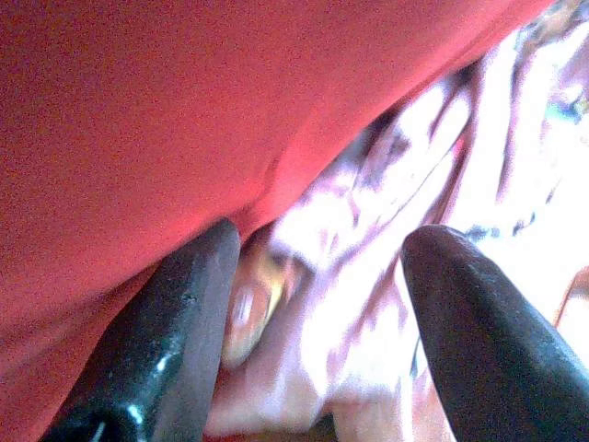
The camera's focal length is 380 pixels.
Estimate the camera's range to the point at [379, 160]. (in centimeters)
29.3 centimeters

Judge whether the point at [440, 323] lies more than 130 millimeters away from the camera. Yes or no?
no

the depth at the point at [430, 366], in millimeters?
87 millimeters

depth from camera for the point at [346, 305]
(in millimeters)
266 millimeters

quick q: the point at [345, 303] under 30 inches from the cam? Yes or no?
yes

